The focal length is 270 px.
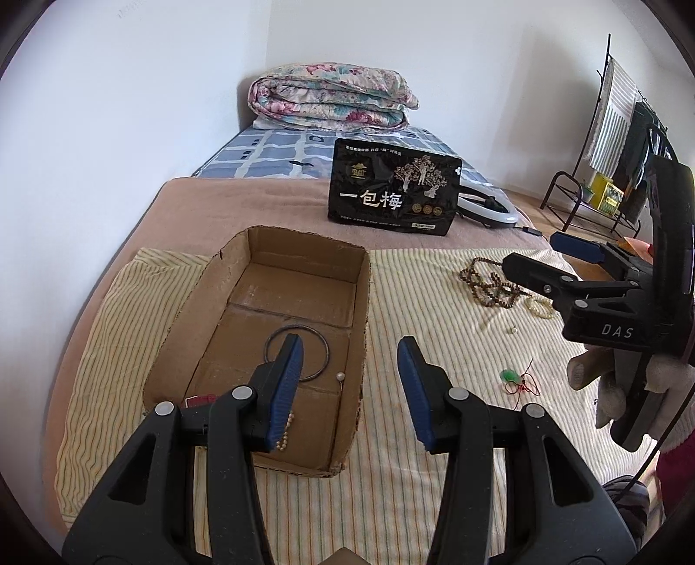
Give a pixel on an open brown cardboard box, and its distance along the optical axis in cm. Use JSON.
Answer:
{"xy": [300, 257], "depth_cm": 34.9}

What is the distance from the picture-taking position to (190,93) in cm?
50.5

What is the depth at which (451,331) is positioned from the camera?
1.063 feet

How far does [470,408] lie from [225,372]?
0.247 meters

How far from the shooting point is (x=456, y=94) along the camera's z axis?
4.414 feet

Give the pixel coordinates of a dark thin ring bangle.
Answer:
(319, 347)

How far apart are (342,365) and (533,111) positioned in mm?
2199

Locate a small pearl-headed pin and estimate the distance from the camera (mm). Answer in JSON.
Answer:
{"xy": [340, 376], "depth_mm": 259}

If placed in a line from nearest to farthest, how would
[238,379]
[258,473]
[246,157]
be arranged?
[258,473], [238,379], [246,157]

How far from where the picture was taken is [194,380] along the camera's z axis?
0.743 feet

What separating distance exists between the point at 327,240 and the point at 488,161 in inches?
75.10

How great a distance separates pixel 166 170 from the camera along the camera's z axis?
498 millimetres

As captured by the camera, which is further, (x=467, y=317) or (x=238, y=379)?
(x=467, y=317)

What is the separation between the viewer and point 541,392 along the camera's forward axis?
0.262 m

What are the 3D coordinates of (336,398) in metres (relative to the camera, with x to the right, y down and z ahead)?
(-0.012, 0.122, 0.243)

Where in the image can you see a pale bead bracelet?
[539, 306]

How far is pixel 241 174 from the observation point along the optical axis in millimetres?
631

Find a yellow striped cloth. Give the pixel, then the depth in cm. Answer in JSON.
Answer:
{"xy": [416, 296], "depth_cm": 36.6}

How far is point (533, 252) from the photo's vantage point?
501mm

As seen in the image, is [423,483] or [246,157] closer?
[423,483]

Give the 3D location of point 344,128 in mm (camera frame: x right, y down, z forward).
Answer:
(-19, -642, 1065)

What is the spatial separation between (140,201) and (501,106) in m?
2.056
